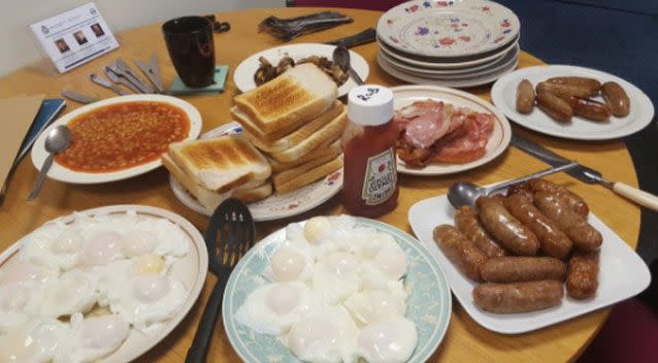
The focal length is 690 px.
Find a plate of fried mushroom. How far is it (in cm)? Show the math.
Pixel: (293, 58)
Edge pixels: (235, 68), (367, 63)
Span in pixels = √((367 − 235)² + (68 − 63)²) = 132 px
Actual span ≈ 23.4 cm
Distance = focal length × actual span / span in pixels = 690 × 23.4 / 132 = 122.3 cm
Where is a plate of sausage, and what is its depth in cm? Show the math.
Pixel: (528, 256)
Edge pixels: (415, 233), (650, 281)
Span in pixels = √((650 − 415)² + (281 − 233)²) = 240 px
Actual span ≈ 28.3 cm
Distance = focal length × actual span / span in pixels = 690 × 28.3 / 240 = 81.4 cm
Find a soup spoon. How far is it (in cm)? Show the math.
Pixel: (476, 192)
Edge pixels: (448, 198), (578, 164)
Span in pixels = √((578 − 448)² + (198 − 164)²) = 134 px
Actual span ≈ 17.8 cm
Distance = focal length × actual span / span in pixels = 690 × 17.8 / 134 = 91.7 cm
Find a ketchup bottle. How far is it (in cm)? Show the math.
Pixel: (369, 153)
Edge pixels: (369, 216), (370, 86)
Span in pixels = √((370 − 369)² + (216 − 86)²) = 130 px
Actual span ≈ 16.3 cm
Distance = focal length × actual span / span in pixels = 690 × 16.3 / 130 = 86.5 cm
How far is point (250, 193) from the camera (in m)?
0.929
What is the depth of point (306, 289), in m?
0.777
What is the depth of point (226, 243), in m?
0.855
